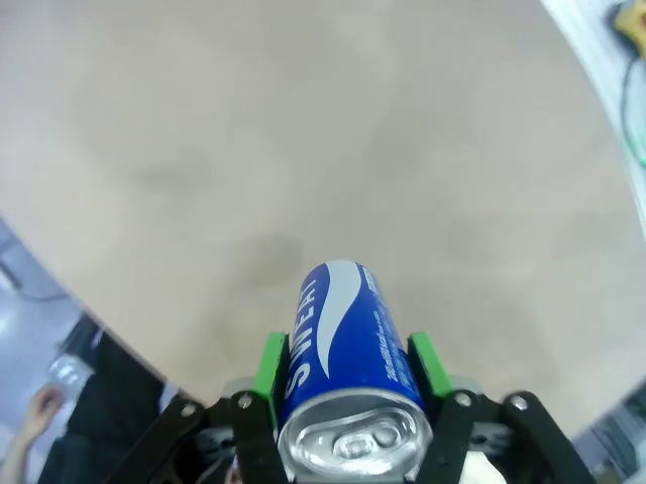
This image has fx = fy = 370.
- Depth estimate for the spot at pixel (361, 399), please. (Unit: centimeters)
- 9.8 cm.
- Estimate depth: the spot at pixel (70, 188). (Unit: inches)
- 12.5 in.
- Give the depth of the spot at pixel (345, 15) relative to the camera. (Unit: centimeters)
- 26.5 cm.
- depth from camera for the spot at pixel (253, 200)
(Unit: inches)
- 12.9 in.
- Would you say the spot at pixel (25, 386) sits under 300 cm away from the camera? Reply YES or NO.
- YES.
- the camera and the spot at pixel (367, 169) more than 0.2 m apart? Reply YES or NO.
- YES.
